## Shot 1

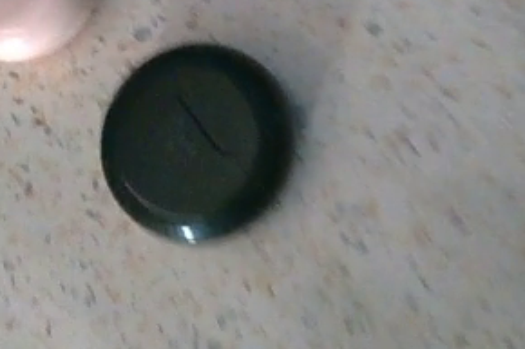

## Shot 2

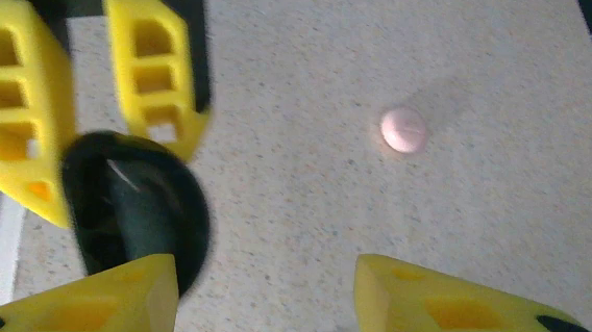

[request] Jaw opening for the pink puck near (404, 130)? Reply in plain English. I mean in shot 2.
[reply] To grasp the pink puck near (404, 130), the gripper must open about 4.7 cm.
